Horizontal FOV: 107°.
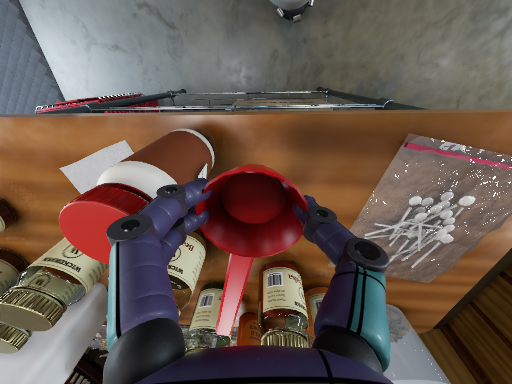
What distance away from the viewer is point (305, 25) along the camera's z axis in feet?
3.09

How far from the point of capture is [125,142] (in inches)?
8.89

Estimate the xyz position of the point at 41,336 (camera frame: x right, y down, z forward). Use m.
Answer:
(-0.341, 0.230, 0.301)

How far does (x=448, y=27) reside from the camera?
3.033ft

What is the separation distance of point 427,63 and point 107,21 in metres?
1.68

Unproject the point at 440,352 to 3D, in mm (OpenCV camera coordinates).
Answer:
(2124, 1848, 2175)

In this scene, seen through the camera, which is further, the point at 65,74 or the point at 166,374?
the point at 65,74

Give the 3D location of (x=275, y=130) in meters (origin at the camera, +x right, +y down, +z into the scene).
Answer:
(0.022, -0.069, 0.212)

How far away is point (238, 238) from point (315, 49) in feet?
4.00

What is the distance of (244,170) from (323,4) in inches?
49.36

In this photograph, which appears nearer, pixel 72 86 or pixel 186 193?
pixel 186 193

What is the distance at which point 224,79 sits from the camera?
1.08m

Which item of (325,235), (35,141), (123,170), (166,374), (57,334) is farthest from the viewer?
(57,334)

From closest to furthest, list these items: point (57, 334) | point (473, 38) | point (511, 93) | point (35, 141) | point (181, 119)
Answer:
point (181, 119)
point (35, 141)
point (57, 334)
point (473, 38)
point (511, 93)

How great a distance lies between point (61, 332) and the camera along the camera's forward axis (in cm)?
30.8

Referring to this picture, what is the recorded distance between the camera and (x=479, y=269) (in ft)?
1.04

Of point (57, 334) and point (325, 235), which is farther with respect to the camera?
point (57, 334)

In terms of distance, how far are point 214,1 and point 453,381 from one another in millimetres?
3820

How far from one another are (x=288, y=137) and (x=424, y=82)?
4.389ft

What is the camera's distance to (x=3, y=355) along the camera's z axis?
276 mm

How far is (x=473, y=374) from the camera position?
2019 millimetres

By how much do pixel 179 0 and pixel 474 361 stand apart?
4.03m

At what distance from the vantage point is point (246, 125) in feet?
0.69
